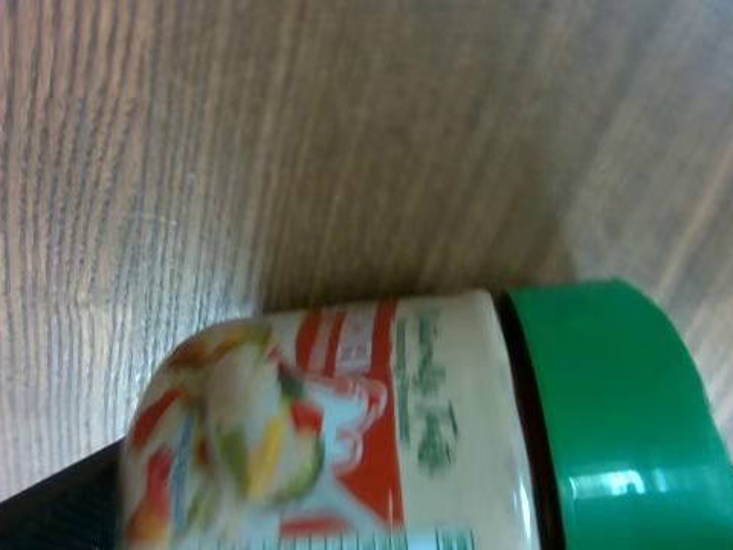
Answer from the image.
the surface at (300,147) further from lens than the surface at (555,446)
yes
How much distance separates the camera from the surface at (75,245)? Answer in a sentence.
As far as I can tell, the surface at (75,245) is 12.4 centimetres from the camera.
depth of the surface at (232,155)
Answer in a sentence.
The image puts the surface at (232,155) at a depth of 11.1 centimetres.
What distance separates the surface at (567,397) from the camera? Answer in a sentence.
In this image, the depth of the surface at (567,397) is roughly 6.8 centimetres.
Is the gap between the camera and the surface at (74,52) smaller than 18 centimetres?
yes
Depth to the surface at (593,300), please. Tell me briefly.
The surface at (593,300) is at a depth of 8.1 centimetres.
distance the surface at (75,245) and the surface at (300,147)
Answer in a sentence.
A straight line from the surface at (75,245) to the surface at (300,147) would be 6.1 centimetres long.
